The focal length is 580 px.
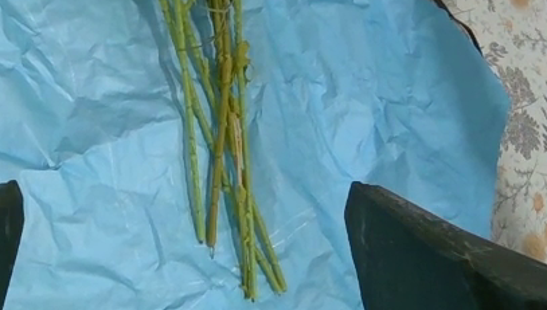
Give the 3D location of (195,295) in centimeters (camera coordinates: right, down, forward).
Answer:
(-5.6, 9.9, 40.9)

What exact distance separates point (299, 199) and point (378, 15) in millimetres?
200

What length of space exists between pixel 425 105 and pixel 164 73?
0.27m

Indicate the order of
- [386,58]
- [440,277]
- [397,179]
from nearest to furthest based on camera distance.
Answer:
1. [440,277]
2. [397,179]
3. [386,58]

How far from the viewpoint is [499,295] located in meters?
0.08

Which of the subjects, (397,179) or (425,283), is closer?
(425,283)

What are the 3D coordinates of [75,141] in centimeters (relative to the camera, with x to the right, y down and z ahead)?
(-13.0, -0.9, 36.5)

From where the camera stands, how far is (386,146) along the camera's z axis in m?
0.53

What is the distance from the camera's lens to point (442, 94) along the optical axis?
23.15 inches

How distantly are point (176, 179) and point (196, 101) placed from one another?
59 mm

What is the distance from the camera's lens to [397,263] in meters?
0.12

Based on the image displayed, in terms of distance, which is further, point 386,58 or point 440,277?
point 386,58

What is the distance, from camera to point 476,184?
57.1 centimetres

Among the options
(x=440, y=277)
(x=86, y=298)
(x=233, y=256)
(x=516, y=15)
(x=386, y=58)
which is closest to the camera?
(x=440, y=277)

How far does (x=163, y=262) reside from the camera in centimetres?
39.9

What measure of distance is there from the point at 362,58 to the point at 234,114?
15.5 centimetres

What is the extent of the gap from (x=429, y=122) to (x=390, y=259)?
464 millimetres

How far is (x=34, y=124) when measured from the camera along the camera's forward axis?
34.4 cm

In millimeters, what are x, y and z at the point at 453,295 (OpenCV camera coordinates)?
(27, 22, 95)

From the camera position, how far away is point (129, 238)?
0.39 m

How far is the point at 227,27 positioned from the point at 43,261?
20.6 centimetres

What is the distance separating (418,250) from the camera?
0.11 metres

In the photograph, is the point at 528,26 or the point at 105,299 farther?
the point at 528,26
